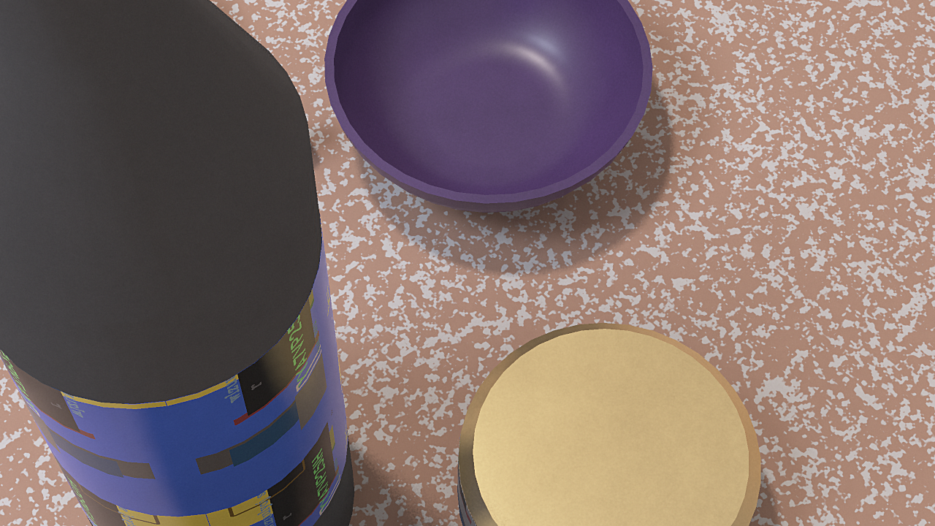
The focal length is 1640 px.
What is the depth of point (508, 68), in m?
0.559
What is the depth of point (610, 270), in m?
0.526
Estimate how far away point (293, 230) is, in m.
0.323
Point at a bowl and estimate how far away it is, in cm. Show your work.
Location: (489, 94)
Opposite edges: (331, 106), (646, 106)
Apparent size = 646 − 331 = 315 px
Actual size ≈ 9.9 cm
Depth = focal length × actual size ÷ apparent size = 1640 × 9.9 ÷ 315 = 51.5 cm
